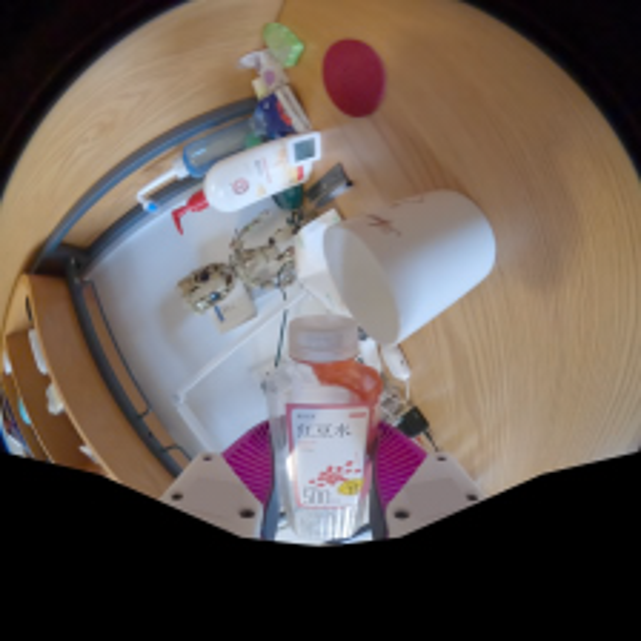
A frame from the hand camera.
Relative to the camera, the spot at pixel (135, 184) sits at a depth of 31 centimetres.
The direct distance between the spot at pixel (216, 339) and the spot at pixel (170, 364) works out to 13 centimetres.
In the real scene, the spot at pixel (324, 513) and the spot at pixel (419, 261) are separated by 15 centimetres, point to point.
The camera sees the spot at pixel (170, 364) at a depth of 48 centimetres.
Seen from the camera, of the spot at pixel (110, 313) and the spot at pixel (324, 513) the further one is the spot at pixel (110, 313).
For the spot at pixel (419, 261) versus the spot at pixel (216, 339), closer to the camera is the spot at pixel (419, 261).
The camera is separated from the spot at pixel (155, 359) by 47 centimetres.
The distance separating the spot at pixel (135, 184) and the spot at pixel (155, 359) is roughly 37 centimetres.
